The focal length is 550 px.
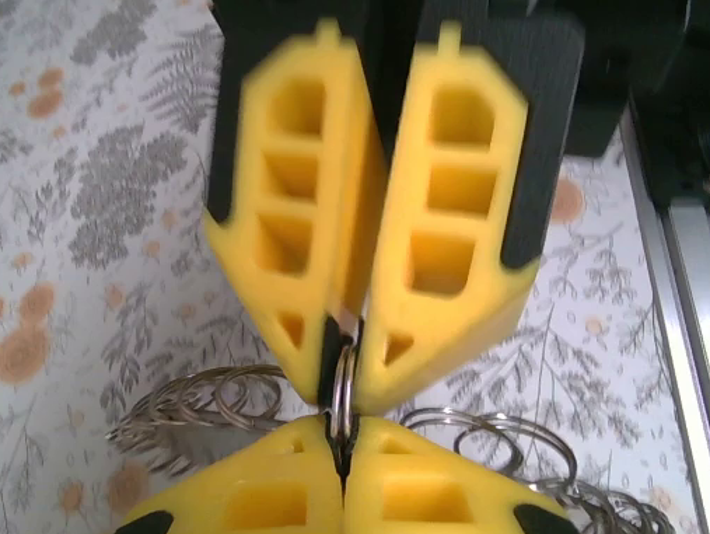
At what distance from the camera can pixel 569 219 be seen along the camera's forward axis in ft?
1.24

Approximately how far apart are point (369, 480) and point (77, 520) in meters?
0.33

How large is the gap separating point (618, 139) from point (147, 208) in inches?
14.58

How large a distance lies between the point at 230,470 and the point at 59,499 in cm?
33.1

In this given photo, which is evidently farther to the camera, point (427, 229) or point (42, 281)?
point (42, 281)

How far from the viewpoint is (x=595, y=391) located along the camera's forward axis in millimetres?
318

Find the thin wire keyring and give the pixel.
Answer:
(205, 402)

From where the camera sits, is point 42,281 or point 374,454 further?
point 42,281

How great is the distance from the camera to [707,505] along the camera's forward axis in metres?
0.28

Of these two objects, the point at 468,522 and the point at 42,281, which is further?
the point at 42,281

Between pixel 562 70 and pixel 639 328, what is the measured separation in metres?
0.29

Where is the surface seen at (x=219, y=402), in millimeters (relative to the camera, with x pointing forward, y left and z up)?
(335, 84, -83)

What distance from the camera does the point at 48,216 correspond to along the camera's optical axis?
1.503 ft

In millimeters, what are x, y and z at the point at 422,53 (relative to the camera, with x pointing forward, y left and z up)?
(88, -11, 35)

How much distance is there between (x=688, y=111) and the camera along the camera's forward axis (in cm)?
38.2

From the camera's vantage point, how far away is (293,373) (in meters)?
0.10

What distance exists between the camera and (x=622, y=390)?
0.32 m

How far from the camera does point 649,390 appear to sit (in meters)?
0.31
